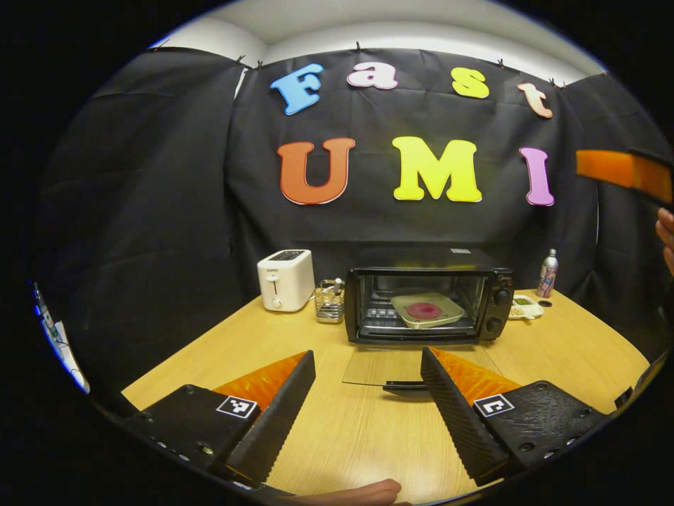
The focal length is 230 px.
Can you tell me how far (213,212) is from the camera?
80.4cm

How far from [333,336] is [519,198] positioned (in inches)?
33.28

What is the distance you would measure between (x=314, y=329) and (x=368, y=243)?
1.369 ft

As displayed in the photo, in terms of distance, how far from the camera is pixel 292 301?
1.973 ft

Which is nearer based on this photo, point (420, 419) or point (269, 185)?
point (420, 419)

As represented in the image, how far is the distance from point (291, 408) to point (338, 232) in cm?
76.1

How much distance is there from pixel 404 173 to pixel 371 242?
313 millimetres

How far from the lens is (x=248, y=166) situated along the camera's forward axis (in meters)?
0.829

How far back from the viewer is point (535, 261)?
0.644 m

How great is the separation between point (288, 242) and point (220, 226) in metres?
0.308

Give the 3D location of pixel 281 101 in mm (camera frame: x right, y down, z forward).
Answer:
(-281, -767, 772)

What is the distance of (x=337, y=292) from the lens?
0.612 m

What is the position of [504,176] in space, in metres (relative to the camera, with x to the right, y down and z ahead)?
(0.621, -0.342, 0.632)

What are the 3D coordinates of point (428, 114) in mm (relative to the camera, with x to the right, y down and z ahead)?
(339, -641, 683)

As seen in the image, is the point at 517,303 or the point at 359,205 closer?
the point at 517,303

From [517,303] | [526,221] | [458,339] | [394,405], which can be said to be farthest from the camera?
[526,221]

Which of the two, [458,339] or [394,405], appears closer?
[394,405]

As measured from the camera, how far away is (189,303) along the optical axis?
2.376ft

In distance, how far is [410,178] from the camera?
0.743 meters

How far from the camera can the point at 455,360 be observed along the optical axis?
0.106 m

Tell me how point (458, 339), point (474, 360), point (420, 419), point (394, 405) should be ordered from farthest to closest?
point (458, 339) → point (474, 360) → point (394, 405) → point (420, 419)

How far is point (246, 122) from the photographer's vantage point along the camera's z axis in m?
0.781

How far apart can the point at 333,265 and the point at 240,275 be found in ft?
1.448
